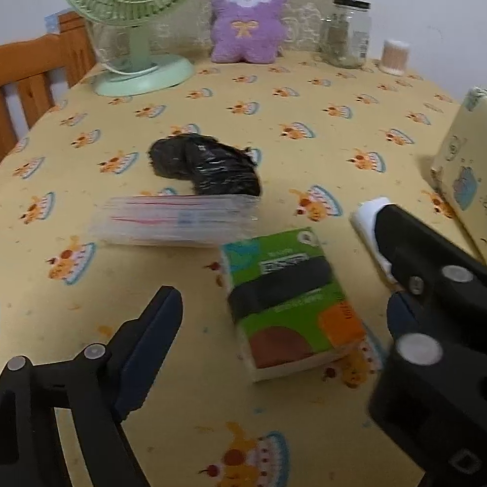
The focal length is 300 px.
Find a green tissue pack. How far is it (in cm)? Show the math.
Position in the image: (292, 303)
Edge pixels: (230, 317), (341, 286)
Apparent size = √((341 − 230)² + (317 − 286)²) = 115 px
Real size ≈ 5.4 cm
Depth = focal length × real size ÷ apparent size = 300 × 5.4 ÷ 115 = 14.1 cm
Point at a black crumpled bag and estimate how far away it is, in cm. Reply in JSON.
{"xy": [206, 165], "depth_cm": 20.6}
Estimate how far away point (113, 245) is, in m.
0.179
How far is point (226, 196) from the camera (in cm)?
18.5
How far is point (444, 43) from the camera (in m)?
0.622
